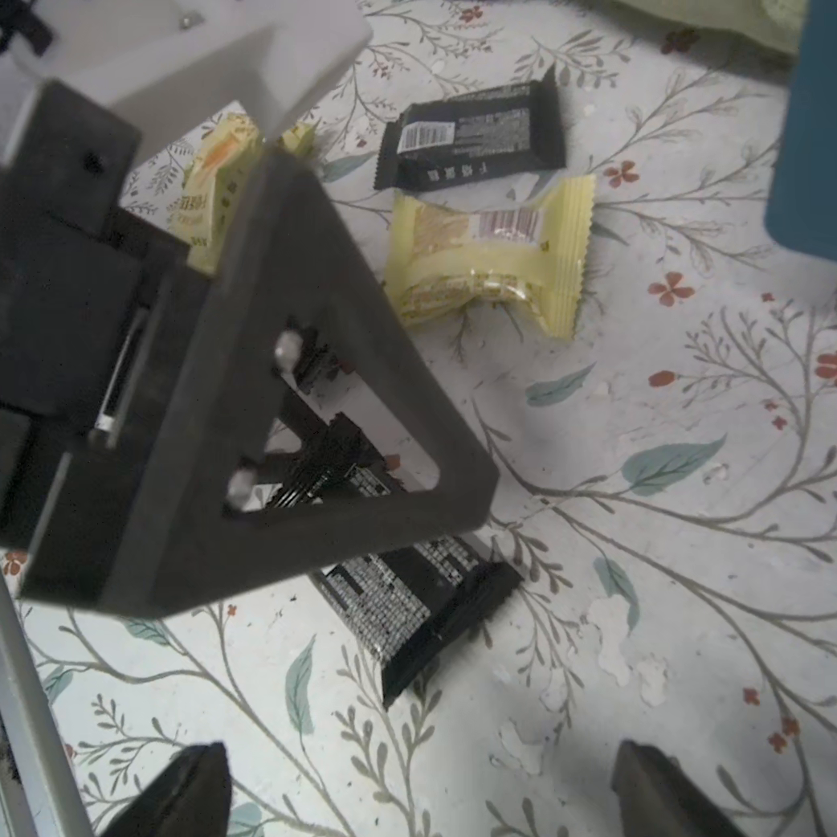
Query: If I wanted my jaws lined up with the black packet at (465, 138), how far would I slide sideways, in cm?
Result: Right: 1.9 cm
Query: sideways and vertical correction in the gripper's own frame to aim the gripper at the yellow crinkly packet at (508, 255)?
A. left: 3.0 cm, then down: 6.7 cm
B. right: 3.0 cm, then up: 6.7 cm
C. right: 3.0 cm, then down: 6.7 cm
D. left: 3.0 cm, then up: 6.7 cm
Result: B
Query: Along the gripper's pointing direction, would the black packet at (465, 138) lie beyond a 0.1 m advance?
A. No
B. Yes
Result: B
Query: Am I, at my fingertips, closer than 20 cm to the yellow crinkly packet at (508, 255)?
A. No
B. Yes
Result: B
